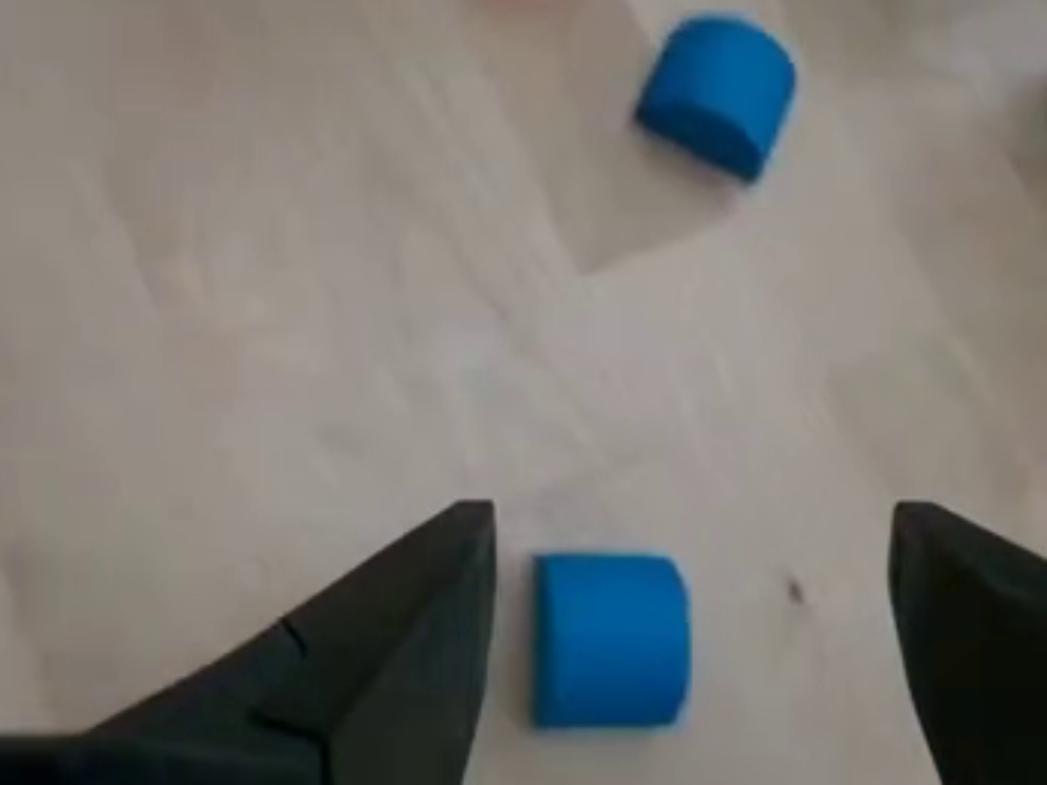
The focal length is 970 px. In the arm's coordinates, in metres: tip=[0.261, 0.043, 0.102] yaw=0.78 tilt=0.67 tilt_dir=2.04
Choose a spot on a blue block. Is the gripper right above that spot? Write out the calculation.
Blue block: at (612, 636)
Going straight down, the gripper lands at: (542, 584)
Error right in the picture ≈ 0.013 m
Error up in the picture ≈ -0.011 m
Picture right, in the arm's axes = (cos(yaw), sin(yaw)) = (cos(0.78), sin(0.78)) = (0.711, 0.703)
Picture up, in the arm's axes = (-sin(yaw), cos(yaw)) = (-0.703, 0.711)
Move = error right × picture right + error up × picture up = 0.013 × (0.711, 0.703) + (-0.011) × (-0.703, 0.711) = (0.017, 0.001) m
New position = tip + move = (0.261, 0.043) + (0.017, 0.001) = (0.278, 0.044) m
Length of the move = √(0.017² + 0.001²) = 0.017 m
Lined up (within 0.02 m)? 0.017 < 0.02, so yes
